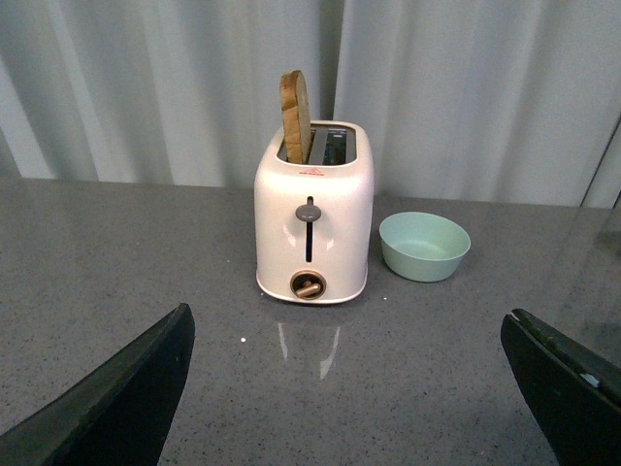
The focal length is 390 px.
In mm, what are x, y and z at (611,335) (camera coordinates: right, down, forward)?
(335, 108, 427)

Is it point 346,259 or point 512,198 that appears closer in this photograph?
point 346,259

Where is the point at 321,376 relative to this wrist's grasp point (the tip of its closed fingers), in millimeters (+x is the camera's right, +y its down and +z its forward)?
(2, 112, 272)

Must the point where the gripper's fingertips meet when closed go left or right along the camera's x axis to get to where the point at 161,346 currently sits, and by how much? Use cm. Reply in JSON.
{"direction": "left", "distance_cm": 4.0}

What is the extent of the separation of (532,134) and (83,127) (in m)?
0.78

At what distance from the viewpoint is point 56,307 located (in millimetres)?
454

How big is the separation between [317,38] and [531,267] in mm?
460

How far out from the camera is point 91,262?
0.53 meters

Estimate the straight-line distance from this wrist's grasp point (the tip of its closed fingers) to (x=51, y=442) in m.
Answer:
0.07

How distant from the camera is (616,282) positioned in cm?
50.8

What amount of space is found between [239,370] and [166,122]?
0.48m

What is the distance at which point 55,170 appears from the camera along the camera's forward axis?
0.76 m

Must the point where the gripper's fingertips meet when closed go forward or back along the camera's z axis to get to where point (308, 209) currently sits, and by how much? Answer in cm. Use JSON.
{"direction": "forward", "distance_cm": 25.8}

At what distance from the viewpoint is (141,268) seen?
1.713 feet

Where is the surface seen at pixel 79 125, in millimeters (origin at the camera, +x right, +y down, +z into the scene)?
(-425, -208, 707)

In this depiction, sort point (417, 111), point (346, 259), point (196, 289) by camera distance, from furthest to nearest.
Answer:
1. point (417, 111)
2. point (196, 289)
3. point (346, 259)

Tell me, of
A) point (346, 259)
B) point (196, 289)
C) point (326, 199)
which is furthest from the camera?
point (196, 289)

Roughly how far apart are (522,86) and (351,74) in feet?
0.88

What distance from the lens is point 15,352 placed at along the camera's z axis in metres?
0.39

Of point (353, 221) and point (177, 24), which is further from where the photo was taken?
point (177, 24)

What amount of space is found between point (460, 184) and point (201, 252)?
0.47 m

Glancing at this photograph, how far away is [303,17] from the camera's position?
1.849 ft

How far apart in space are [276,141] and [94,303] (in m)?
0.29

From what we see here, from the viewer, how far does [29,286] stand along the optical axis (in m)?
0.48

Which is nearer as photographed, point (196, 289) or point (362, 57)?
point (196, 289)

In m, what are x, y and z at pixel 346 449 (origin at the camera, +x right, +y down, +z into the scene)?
(0.030, 0.170, 0.312)

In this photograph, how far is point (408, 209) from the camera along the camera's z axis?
0.69 meters
